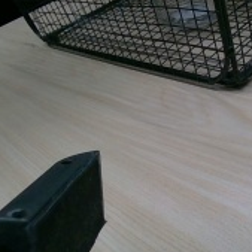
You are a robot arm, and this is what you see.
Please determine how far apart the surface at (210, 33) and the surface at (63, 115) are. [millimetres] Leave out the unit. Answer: 160
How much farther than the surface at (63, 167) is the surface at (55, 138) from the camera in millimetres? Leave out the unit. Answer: 177
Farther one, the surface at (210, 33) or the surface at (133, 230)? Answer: surface at (210, 33)
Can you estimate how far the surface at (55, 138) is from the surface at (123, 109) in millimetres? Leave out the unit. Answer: 55
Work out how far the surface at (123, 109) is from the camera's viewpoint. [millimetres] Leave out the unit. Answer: 262
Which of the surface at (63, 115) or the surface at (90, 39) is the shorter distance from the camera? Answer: surface at (63, 115)
